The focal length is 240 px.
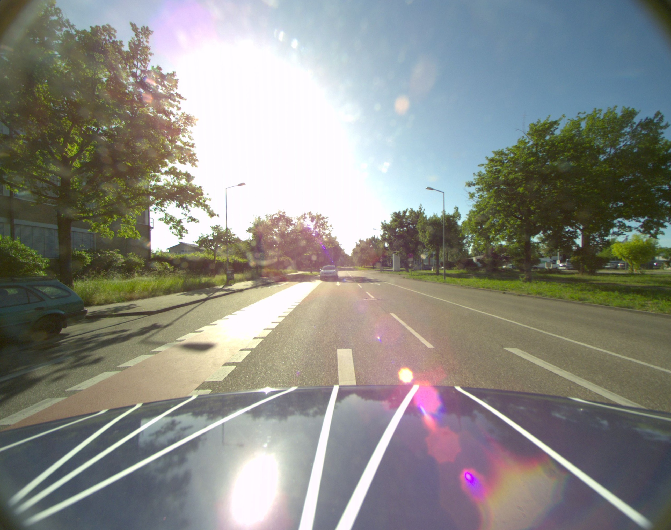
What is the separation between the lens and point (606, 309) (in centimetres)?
860

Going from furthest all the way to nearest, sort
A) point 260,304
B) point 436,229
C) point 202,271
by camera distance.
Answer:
point 436,229, point 202,271, point 260,304

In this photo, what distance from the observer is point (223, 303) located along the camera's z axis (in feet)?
36.5

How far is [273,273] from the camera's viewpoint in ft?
115

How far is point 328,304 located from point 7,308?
8533 millimetres

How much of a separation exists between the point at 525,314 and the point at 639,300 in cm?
527

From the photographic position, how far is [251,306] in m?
10.3

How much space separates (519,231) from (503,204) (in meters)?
2.50

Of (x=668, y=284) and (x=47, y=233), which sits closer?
(x=668, y=284)

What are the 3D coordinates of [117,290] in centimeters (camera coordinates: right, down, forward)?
(-1069, 112, 1146)

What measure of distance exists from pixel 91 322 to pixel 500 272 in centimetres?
3647

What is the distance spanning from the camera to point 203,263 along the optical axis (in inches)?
978

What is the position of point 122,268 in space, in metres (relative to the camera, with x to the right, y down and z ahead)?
(-20.10, 0.09, 22.13)

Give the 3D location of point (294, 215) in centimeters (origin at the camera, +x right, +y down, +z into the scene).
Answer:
(-826, -1015, 4642)

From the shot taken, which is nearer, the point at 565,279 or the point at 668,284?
the point at 668,284

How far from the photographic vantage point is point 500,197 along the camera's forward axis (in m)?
13.8

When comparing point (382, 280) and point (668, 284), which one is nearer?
point (668, 284)

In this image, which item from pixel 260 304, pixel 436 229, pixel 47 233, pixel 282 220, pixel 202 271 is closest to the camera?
pixel 260 304

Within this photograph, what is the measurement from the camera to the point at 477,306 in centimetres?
955

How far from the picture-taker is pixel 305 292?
14.6 m

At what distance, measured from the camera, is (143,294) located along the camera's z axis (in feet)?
39.2

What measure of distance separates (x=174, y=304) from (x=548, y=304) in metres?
16.5

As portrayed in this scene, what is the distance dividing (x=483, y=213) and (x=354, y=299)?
9.23 m
